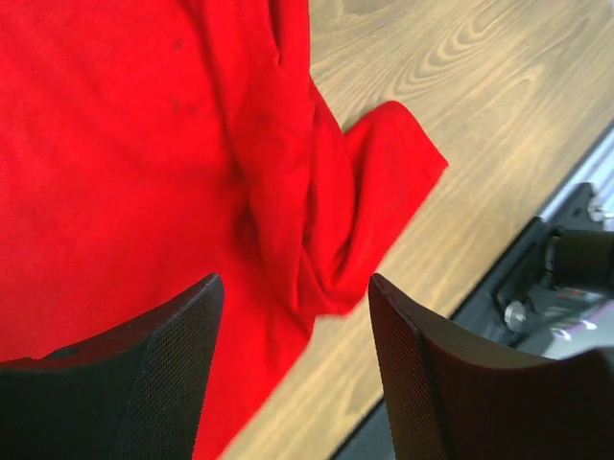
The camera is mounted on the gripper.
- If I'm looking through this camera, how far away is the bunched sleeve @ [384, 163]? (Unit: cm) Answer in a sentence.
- The bunched sleeve @ [384, 163] is at a depth of 28.0 cm.
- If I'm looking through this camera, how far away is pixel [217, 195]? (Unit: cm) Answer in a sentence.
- Pixel [217, 195] is at a depth of 22.5 cm.
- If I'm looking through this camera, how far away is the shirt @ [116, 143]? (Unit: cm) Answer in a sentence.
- The shirt @ [116, 143] is at a depth of 19.8 cm.
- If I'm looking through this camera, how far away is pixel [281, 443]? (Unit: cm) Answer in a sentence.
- Pixel [281, 443] is at a depth of 25.9 cm.
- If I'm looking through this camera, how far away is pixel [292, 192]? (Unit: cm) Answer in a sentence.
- Pixel [292, 192] is at a depth of 21.7 cm.
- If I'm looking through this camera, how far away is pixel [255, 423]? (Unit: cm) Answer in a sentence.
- Pixel [255, 423] is at a depth of 24.9 cm.
